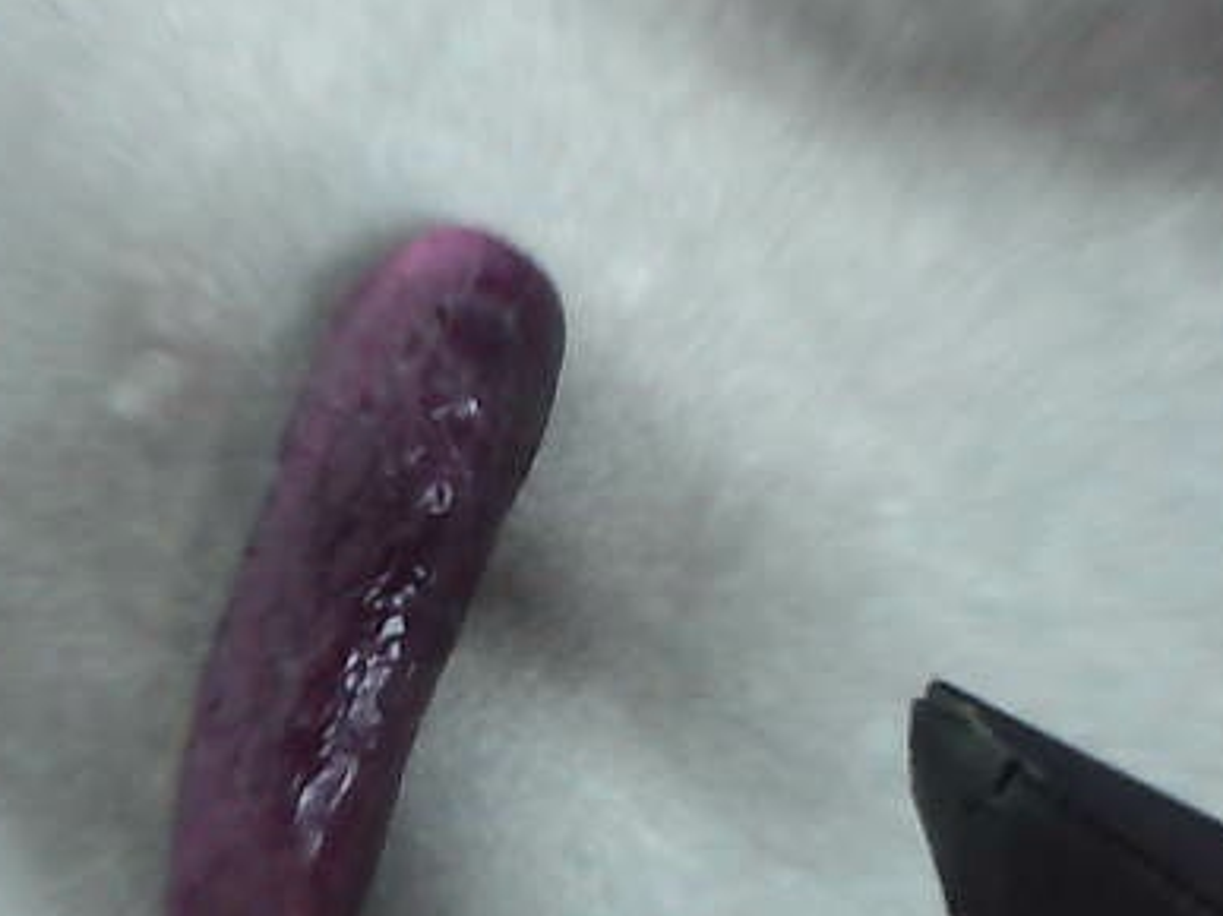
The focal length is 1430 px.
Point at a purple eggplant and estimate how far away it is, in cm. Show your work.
Location: (421, 412)
Edge pixels: (219, 633), (424, 708)
Span in pixels = √((424 − 219)² + (708 − 633)²) = 218 px
Physical span ≈ 3.5 cm
Distance from the camera = focal length × physical span ÷ span in pixels = 1430 × 3.5 ÷ 218 = 23.0 cm
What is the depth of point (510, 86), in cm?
28.1
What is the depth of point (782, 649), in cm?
24.2
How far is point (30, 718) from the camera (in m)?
0.267
